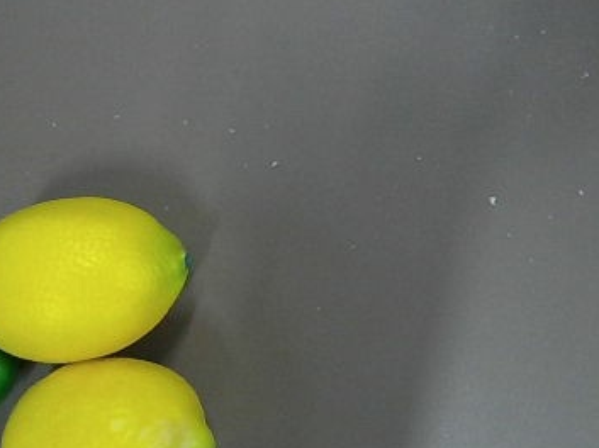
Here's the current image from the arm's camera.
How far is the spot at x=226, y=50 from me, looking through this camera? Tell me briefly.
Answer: Roughly 35.8 centimeters from the viewpoint.
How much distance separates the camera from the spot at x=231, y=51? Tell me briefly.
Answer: Maybe 35.8 centimeters.
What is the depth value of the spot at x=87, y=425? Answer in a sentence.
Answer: It's about 31.1 centimeters away.
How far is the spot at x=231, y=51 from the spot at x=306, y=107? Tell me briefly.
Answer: Roughly 4.3 centimeters.
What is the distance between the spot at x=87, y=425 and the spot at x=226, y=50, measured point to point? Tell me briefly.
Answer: About 16.8 centimeters, straight-line.
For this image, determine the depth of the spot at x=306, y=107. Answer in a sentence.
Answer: It's roughly 35.0 centimeters from the lens.
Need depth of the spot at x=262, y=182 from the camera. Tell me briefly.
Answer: Approximately 35.6 centimeters.
